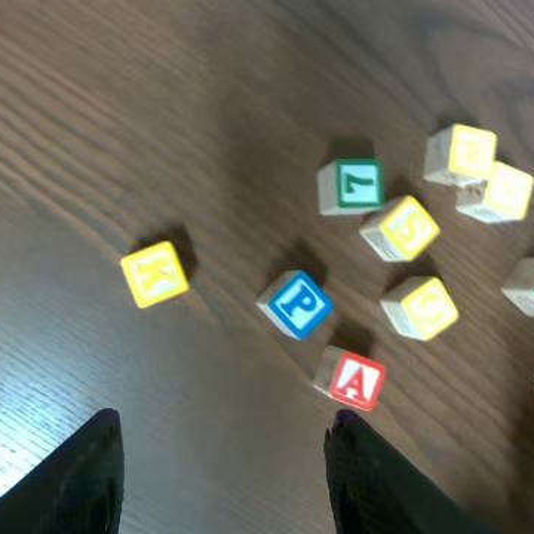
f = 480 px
For the cube @ x=295, y=304 to get to the wooden block @ x=417, y=304, it must be dragged across the image to the right.
For the yellow block @ x=153, y=272 to get to the wooden block @ x=417, y=304, it must be dragged across the image to the right.
